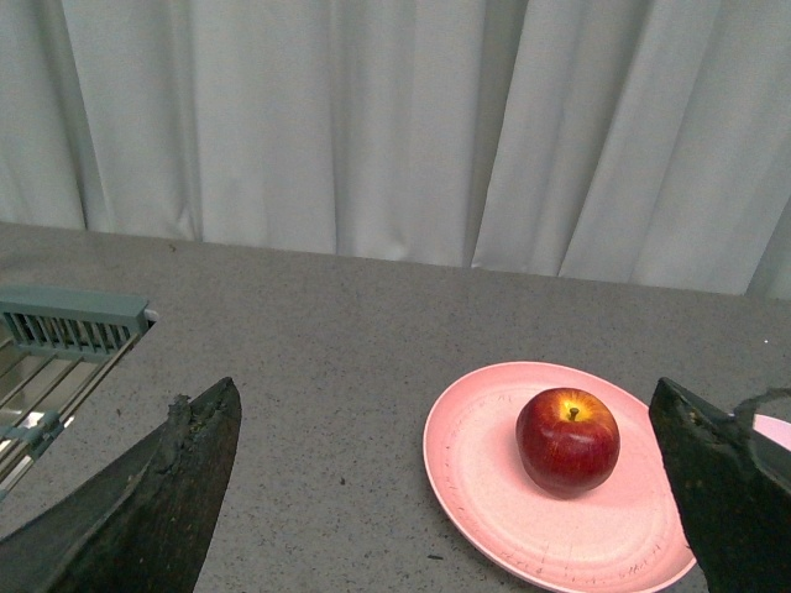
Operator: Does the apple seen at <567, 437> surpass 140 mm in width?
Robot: No.
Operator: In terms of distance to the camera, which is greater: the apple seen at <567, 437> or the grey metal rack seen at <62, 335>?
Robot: My answer is the grey metal rack.
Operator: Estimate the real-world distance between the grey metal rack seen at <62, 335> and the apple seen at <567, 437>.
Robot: 23.8 in
